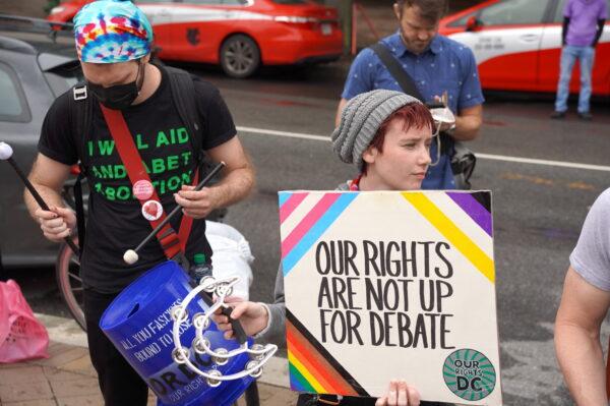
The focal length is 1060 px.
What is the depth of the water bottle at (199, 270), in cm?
374.0
